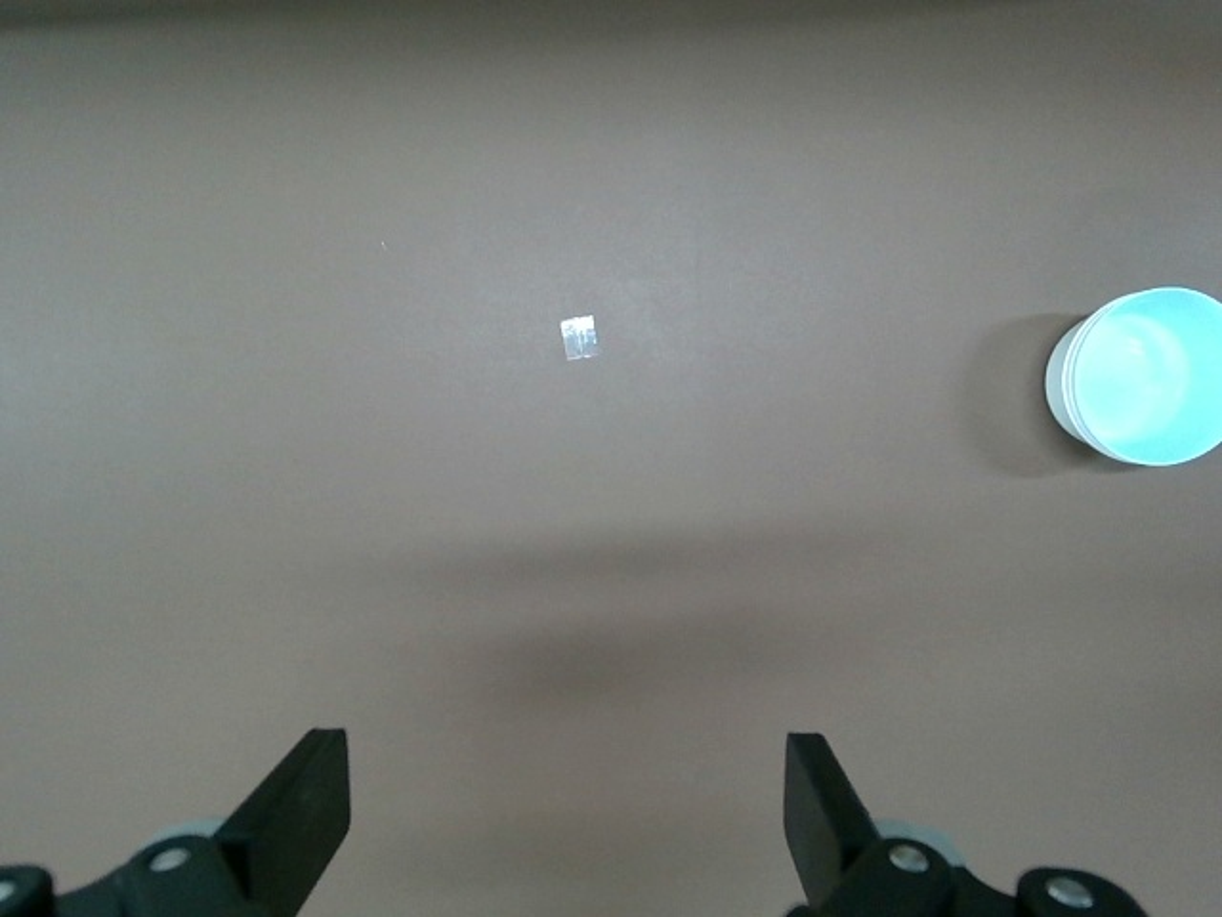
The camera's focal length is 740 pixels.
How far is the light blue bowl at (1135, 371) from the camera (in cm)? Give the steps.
Physical size ≈ 11.8 cm
Opposite edges: (1134, 293), (1134, 463)
Size in the image = 463 - 293 = 170 px
Depth = focal length × physical size / size in the image = 740 × 11.8 / 170 = 51.4 cm
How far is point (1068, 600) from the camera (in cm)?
56.2
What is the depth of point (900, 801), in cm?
57.5
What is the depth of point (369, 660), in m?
0.58
